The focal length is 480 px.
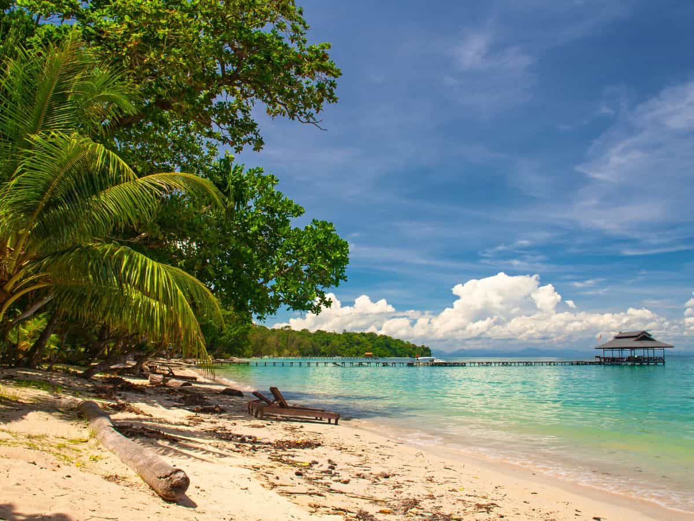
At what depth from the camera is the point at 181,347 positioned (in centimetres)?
762

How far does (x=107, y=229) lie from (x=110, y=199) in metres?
0.90

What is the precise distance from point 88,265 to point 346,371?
75115mm

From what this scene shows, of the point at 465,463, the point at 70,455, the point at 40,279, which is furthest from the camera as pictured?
the point at 465,463

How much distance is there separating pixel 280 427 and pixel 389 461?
4207 millimetres

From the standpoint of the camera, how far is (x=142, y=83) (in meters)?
11.1

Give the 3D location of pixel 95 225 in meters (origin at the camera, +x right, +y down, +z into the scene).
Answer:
(-3.90, -0.54, 7.37)

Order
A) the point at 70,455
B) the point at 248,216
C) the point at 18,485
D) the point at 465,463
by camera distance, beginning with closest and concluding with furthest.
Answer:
1. the point at 18,485
2. the point at 70,455
3. the point at 465,463
4. the point at 248,216

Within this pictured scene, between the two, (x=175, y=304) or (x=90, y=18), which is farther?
(x=90, y=18)

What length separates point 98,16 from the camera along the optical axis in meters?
11.2

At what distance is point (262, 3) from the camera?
1195 centimetres

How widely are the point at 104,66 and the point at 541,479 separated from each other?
1110 centimetres

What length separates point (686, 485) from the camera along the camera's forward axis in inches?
364

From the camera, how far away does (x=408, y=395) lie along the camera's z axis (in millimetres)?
30766

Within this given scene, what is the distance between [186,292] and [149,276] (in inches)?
55.3

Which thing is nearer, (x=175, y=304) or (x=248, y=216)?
(x=175, y=304)

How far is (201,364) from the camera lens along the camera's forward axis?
7.45 meters

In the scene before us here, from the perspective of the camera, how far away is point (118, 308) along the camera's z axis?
757cm

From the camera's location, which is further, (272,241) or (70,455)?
(272,241)

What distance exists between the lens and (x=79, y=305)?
771 centimetres

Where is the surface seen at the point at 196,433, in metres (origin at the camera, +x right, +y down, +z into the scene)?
(-3.01, 3.46, 9.52)

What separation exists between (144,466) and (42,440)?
1870mm

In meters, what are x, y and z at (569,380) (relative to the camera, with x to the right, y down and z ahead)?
(26.77, 14.34, 57.09)
